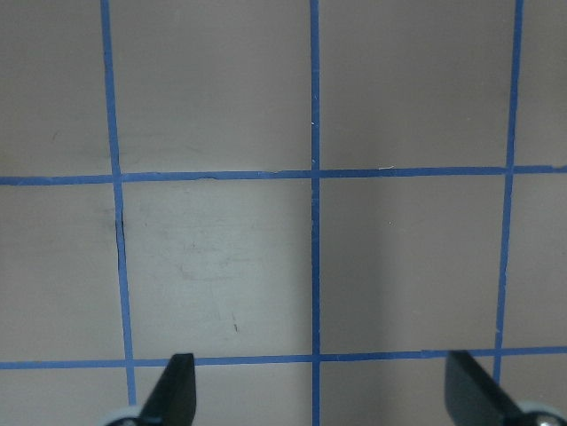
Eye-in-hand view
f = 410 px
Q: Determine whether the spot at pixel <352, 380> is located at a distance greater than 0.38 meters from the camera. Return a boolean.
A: true
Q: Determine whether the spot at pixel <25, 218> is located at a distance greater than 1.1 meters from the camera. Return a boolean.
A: false
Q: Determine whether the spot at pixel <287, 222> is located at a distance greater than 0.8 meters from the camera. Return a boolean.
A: false
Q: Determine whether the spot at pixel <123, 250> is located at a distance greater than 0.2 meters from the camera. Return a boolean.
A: true
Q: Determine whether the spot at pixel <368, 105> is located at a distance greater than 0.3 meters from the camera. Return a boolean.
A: true
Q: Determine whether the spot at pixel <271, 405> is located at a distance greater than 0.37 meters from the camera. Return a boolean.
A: true
